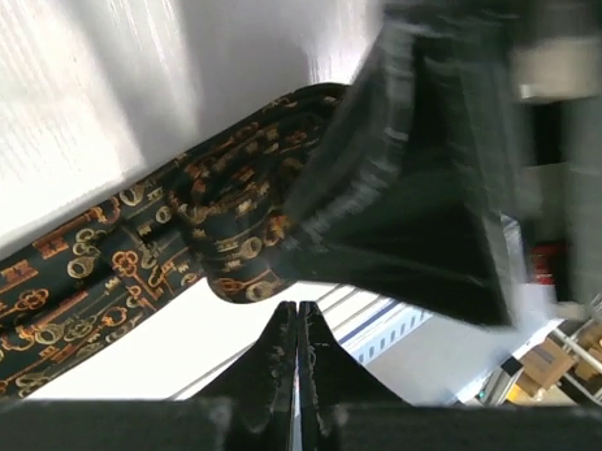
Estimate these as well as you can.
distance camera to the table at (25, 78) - 137 mm
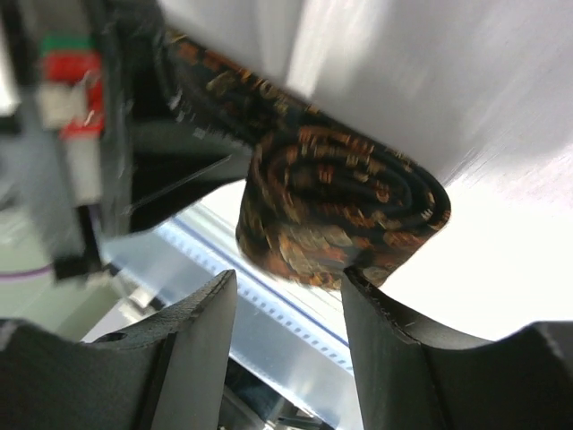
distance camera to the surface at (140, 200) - 154 mm
